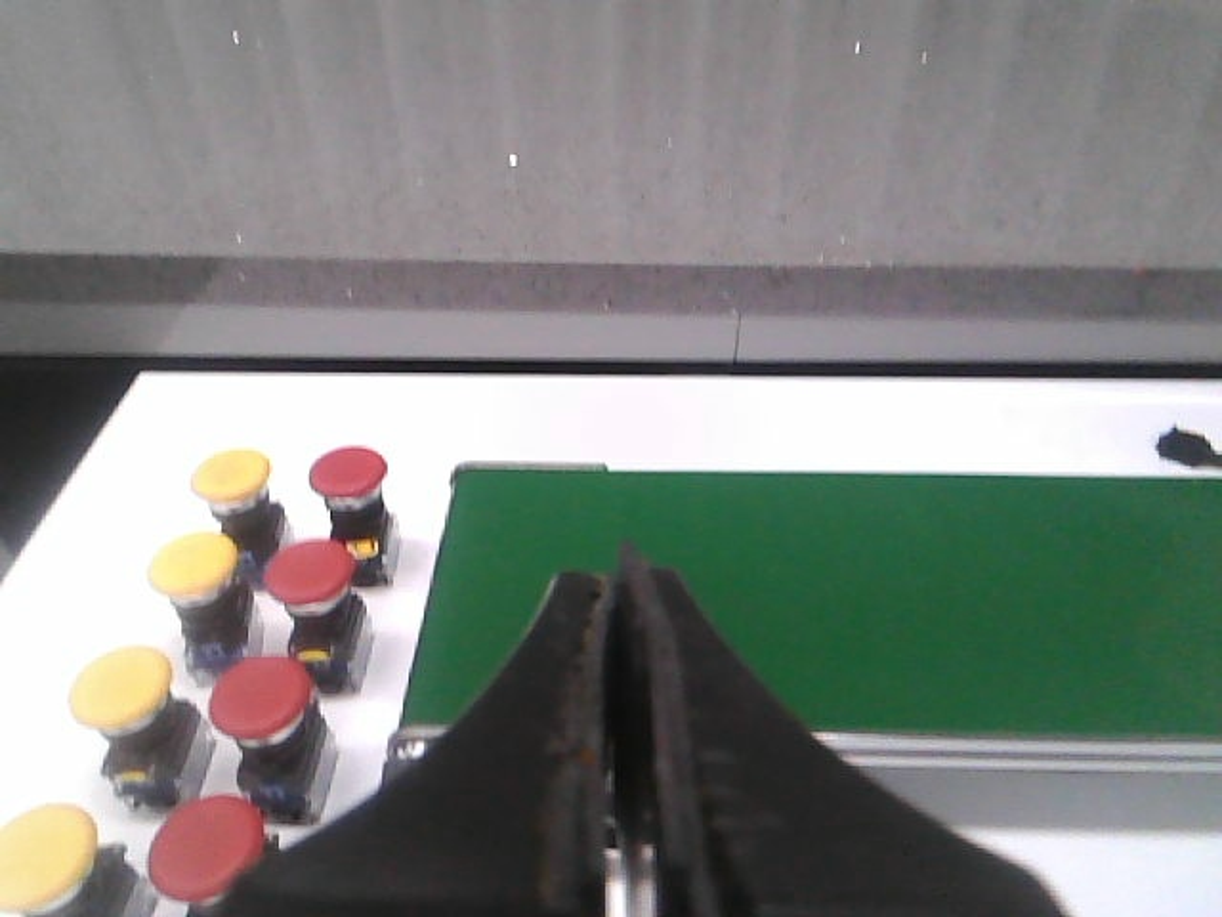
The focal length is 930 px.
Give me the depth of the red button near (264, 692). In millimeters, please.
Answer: 370 millimeters.
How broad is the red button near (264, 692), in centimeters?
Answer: 3.8 centimeters.
